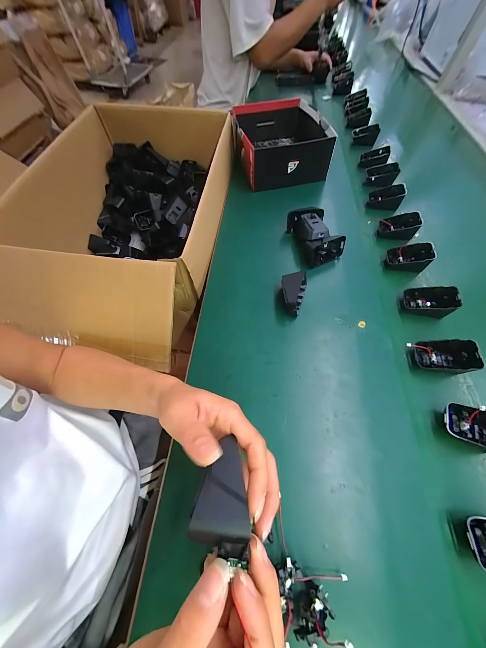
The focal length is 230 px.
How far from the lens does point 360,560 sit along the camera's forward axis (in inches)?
9.09

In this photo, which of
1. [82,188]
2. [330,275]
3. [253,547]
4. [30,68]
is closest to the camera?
[253,547]

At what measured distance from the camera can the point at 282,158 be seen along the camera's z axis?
0.497 meters

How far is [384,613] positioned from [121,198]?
89.3cm

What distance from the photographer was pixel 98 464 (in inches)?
12.00

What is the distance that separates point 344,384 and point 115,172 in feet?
2.608

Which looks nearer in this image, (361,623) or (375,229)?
(361,623)

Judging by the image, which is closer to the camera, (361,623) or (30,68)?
(361,623)

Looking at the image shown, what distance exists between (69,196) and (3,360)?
0.750 m

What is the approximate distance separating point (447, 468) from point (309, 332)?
0.228 m

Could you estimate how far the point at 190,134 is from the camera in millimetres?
648

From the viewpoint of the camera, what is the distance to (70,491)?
10.94 inches

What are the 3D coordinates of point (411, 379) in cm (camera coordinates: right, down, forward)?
(23.5, 7.8, 31.7)

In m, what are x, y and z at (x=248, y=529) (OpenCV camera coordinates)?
(0.003, 0.132, 0.146)

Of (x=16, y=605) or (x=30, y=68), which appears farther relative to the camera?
(x=30, y=68)

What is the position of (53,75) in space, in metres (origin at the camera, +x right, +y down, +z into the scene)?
(-1.427, -1.866, 1.706)

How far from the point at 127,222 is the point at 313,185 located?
0.516 meters

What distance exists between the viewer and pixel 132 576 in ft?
0.945

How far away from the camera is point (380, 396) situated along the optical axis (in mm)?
303

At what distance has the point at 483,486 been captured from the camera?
0.261 m

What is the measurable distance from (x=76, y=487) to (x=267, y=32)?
129.4 centimetres

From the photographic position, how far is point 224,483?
16.2cm

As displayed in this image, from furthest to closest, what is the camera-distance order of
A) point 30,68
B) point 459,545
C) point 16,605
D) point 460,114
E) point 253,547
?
1. point 30,68
2. point 460,114
3. point 459,545
4. point 16,605
5. point 253,547
